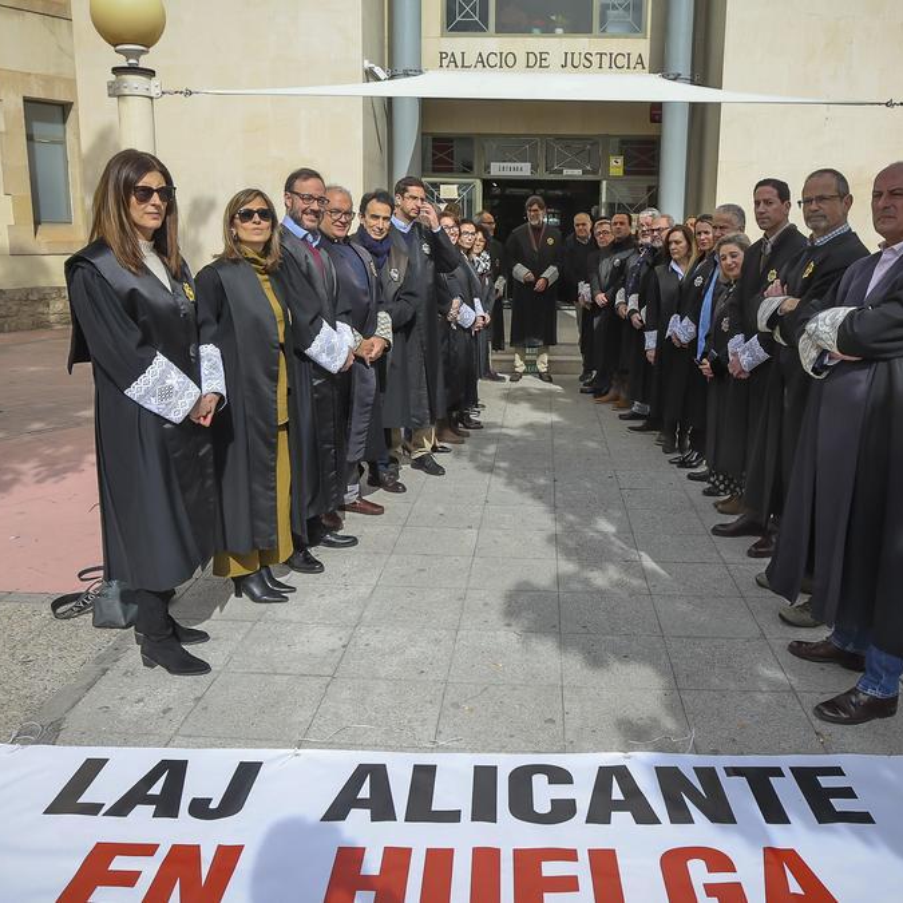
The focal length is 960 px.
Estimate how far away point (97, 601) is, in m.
4.145
